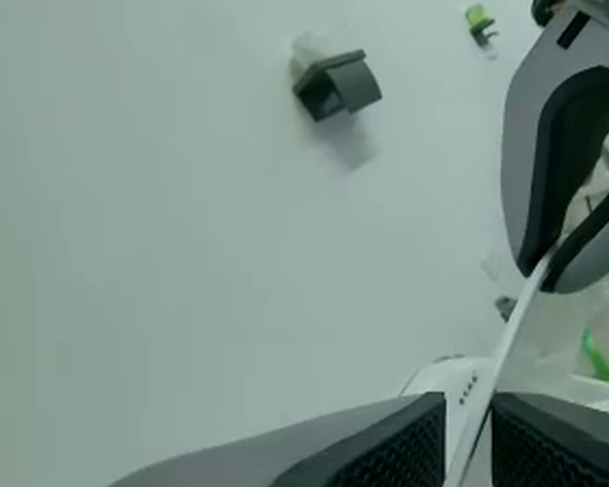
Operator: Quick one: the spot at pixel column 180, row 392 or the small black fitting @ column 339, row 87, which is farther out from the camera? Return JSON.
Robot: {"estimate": "small black fitting @ column 339, row 87"}
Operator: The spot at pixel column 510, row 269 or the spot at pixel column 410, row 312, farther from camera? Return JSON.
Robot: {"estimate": "spot at pixel column 510, row 269"}
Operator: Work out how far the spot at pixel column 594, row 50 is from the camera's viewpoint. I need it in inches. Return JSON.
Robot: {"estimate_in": 3.0}
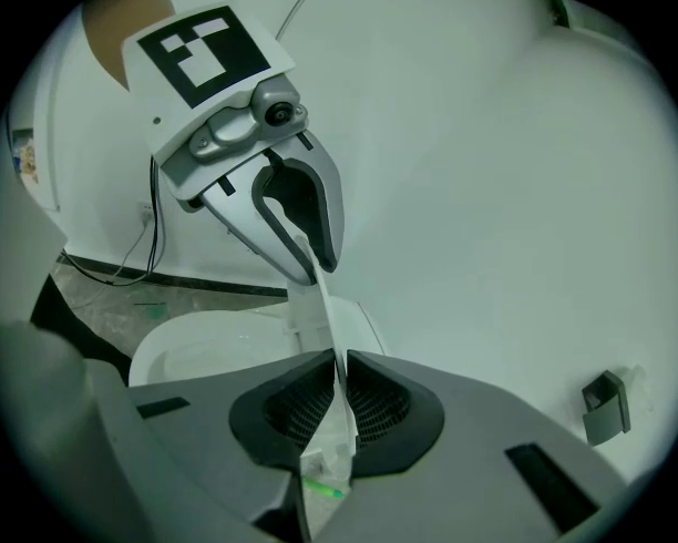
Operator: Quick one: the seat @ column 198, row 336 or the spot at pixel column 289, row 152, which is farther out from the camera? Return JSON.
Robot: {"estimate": "seat @ column 198, row 336"}
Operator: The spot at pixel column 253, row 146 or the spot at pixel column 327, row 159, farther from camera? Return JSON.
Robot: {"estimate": "spot at pixel column 327, row 159"}
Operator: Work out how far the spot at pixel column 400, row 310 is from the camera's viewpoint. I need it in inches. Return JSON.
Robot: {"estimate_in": 26.2}
